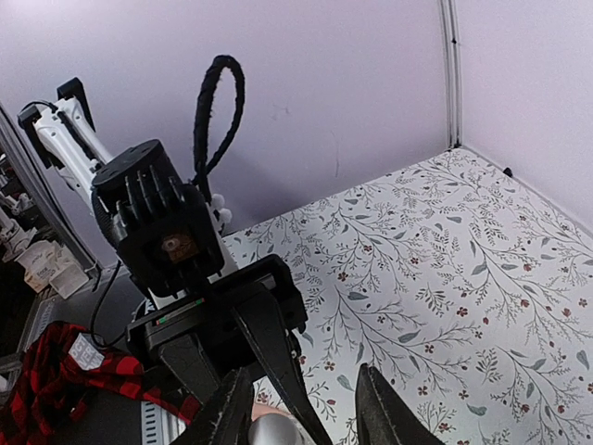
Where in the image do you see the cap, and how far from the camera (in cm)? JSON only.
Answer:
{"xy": [272, 432], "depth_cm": 8.1}

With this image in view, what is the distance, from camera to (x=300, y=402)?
11.8 centimetres

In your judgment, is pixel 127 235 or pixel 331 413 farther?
pixel 331 413

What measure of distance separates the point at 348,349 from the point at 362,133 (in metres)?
0.504

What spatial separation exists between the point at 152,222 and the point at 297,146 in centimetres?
63.0

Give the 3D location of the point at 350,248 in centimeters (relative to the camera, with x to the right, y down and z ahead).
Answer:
(9.7, 5.1, 57.2)

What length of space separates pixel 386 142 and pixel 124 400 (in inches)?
31.21

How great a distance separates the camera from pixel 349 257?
557 millimetres

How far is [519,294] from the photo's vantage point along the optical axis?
1.301 ft

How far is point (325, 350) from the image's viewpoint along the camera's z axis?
16.83 inches

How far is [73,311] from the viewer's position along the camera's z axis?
2.030 feet

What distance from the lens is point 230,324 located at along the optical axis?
5.96 inches

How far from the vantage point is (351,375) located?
15.24 inches

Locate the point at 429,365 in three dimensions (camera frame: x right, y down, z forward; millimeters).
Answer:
(175, 193, 366)

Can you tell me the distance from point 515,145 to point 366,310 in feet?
1.677

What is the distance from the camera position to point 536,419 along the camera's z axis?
0.256 metres

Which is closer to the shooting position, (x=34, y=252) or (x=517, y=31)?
(x=517, y=31)

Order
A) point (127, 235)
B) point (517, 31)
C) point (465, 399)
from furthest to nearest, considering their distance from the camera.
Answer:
1. point (517, 31)
2. point (465, 399)
3. point (127, 235)
